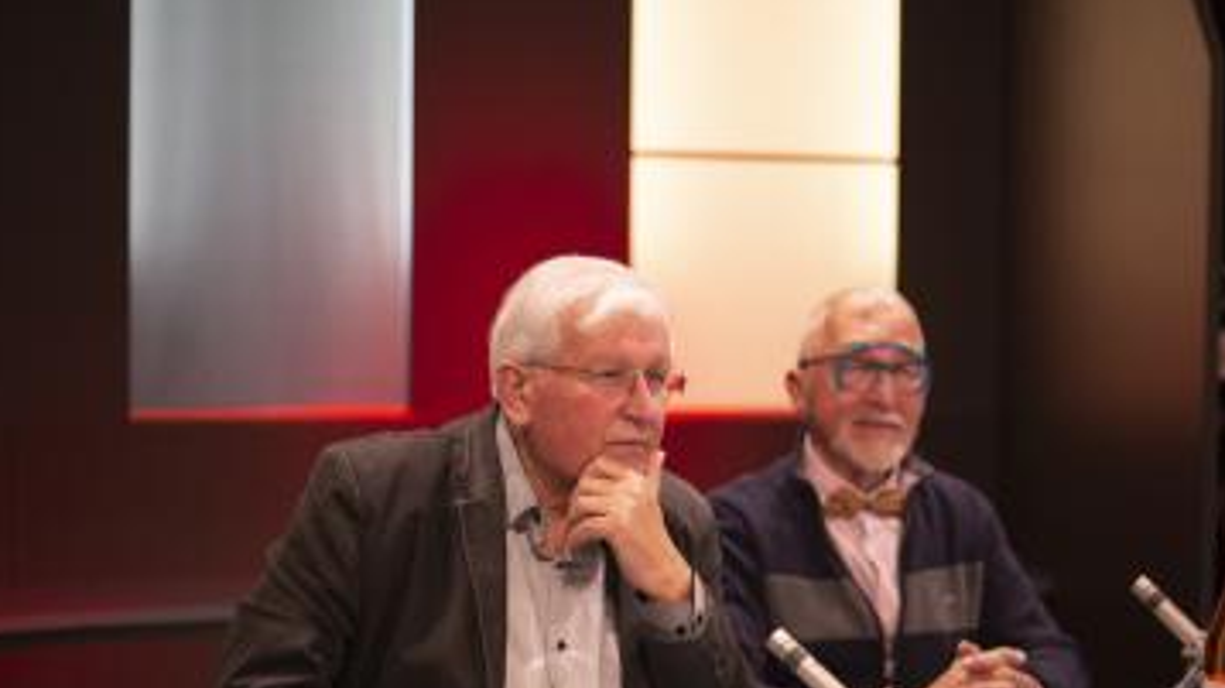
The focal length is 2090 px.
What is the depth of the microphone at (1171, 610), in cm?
259.4
